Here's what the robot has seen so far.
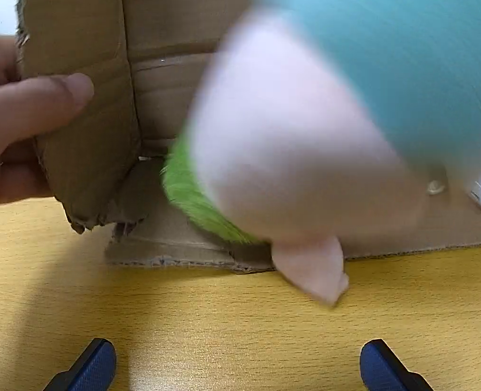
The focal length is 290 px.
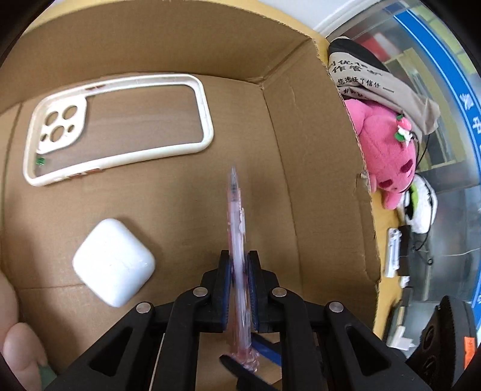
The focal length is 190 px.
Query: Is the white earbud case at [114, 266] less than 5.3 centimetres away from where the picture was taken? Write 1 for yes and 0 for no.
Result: 0
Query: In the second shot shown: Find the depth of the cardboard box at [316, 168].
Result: 13 centimetres
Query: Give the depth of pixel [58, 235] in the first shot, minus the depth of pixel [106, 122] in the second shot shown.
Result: 5 centimetres
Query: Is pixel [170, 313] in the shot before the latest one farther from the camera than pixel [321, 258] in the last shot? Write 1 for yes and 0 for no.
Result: 0
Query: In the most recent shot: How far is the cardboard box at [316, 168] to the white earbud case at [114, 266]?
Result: 15 centimetres
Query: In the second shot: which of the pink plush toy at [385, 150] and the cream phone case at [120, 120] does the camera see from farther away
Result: the pink plush toy
